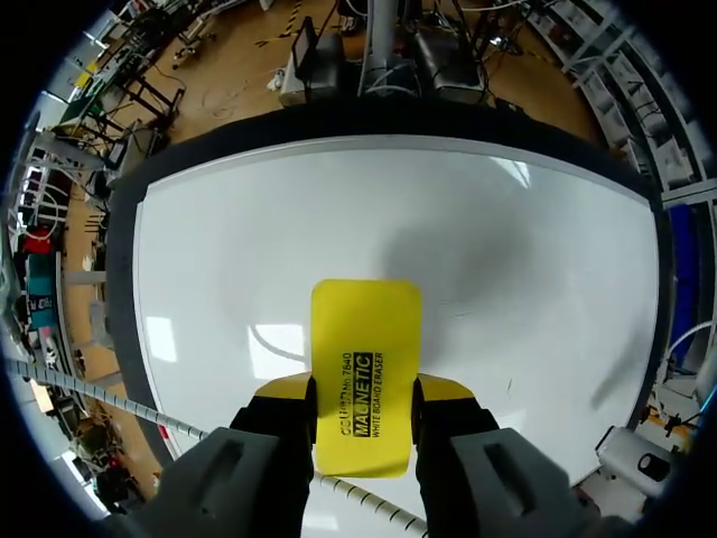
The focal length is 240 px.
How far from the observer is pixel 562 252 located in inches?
7.19

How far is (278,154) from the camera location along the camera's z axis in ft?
0.639

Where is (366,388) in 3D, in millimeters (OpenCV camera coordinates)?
(1, 47, 90)

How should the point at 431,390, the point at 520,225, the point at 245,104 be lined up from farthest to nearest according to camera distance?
1. the point at 245,104
2. the point at 520,225
3. the point at 431,390

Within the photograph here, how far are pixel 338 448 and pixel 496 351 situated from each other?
0.169m

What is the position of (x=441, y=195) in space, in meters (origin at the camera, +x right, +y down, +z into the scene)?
(0.067, -0.068, 0.189)

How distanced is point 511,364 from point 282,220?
25.4 centimetres

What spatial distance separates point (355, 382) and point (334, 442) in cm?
3.2

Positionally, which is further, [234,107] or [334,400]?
[234,107]

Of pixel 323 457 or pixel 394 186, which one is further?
pixel 394 186

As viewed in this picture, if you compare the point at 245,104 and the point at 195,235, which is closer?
the point at 195,235

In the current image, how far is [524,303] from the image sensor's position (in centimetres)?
18.5

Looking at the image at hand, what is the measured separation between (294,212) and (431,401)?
0.178 m

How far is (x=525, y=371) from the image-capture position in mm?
185

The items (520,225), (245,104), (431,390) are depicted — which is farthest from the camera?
(245,104)

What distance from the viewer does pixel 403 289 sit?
10.0 cm

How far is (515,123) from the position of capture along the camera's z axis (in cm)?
18.8

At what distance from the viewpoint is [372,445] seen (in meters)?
0.085

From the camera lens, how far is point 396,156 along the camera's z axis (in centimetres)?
19.0

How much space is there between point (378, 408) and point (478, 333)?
138 mm

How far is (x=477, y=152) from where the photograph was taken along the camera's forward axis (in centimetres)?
18.7

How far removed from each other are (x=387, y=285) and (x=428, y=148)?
15.7 cm

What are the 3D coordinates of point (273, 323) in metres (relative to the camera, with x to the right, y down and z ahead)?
(-0.080, 0.043, 0.195)
